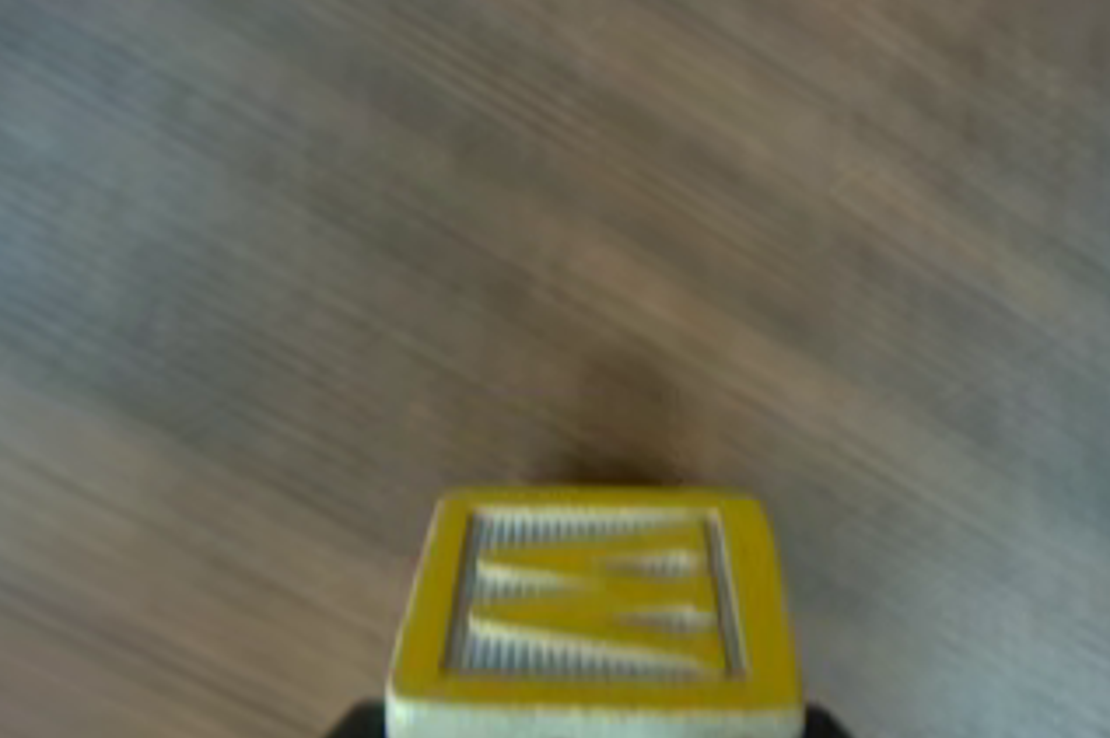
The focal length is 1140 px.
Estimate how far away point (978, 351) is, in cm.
10.1
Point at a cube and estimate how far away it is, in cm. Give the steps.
Position in the image: (593, 683)
Edges: (390, 731), (800, 731)
Apparent size = 800 - 390 = 410 px
Actual size ≈ 2.8 cm
Depth = focal length * actual size / apparent size = 1140 * 2.8 / 410 = 7.8 cm
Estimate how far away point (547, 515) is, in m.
0.098
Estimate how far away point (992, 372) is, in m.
0.102
